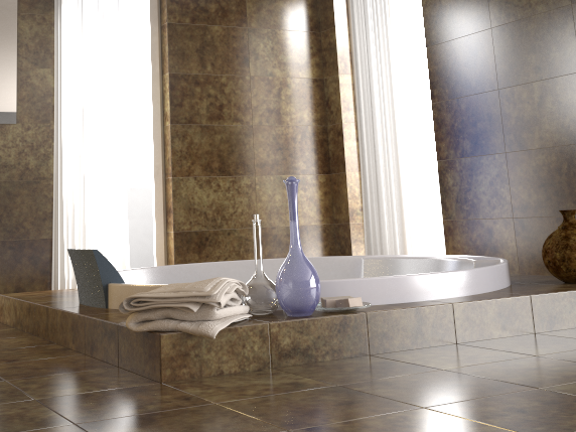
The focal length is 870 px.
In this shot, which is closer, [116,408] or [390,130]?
[116,408]

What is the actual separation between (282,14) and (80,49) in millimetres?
1611

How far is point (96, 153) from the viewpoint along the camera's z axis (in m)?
5.62

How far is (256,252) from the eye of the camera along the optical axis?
2.83 m

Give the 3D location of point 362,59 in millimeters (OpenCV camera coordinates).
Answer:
(521, -1077, 6034)

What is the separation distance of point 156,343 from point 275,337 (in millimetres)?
354

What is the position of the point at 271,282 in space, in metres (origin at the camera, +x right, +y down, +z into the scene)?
(-0.05, 0.20, 2.82)

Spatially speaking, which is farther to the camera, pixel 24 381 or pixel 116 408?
pixel 24 381

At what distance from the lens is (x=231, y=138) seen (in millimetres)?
6140

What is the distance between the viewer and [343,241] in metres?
6.45

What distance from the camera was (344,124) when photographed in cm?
639

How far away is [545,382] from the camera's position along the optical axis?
7.43 ft

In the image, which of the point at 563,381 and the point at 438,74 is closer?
the point at 563,381

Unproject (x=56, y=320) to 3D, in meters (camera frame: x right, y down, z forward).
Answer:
(-0.85, 0.38, 3.30)

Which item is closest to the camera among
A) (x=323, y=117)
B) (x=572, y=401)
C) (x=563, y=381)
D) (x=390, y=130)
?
(x=572, y=401)

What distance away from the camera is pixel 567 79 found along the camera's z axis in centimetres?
458

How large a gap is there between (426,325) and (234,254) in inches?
132

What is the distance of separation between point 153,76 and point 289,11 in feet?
3.92

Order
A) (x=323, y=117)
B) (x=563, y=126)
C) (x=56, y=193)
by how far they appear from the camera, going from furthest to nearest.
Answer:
(x=323, y=117), (x=56, y=193), (x=563, y=126)

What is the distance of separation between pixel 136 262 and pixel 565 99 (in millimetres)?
4945

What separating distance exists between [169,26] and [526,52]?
2.44 m

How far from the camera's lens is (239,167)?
6.17 m

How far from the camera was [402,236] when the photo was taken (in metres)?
5.76
